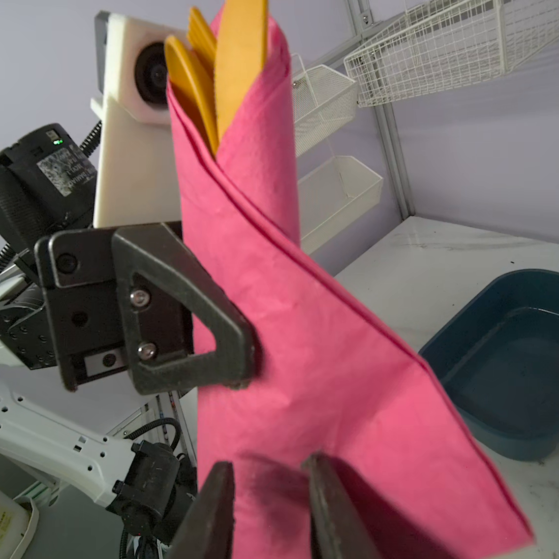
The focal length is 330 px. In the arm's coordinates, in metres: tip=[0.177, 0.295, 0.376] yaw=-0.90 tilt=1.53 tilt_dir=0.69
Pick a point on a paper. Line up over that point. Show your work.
Paper: pixel (302, 384)
Spot straight below the gripper: (267, 482)
Gap right in the image ≈ 0.020 m
Gap up in the image ≈ 0.006 m
Image right, in the arm's axes = (cos(yaw), sin(yaw)) = (cos(-0.90), sin(-0.90)) = (0.622, -0.783)
Image up, in the arm's axes = (-sin(yaw), cos(yaw)) = (0.783, 0.622)
Move = gap right * image right + gap up * image up = 0.020 * (0.622, -0.783) + 0.006 * (0.783, 0.622) = (0.017, -0.012) m
Target = tip + move = (0.177, 0.295) + (0.017, -0.012) = (0.194, 0.283) m
Distance to move = sqrt(0.017^2 + (-0.012)^2) = 0.021 m
Lined up before the move (within 0.02 m)? 0.021 >= 0.02, so no
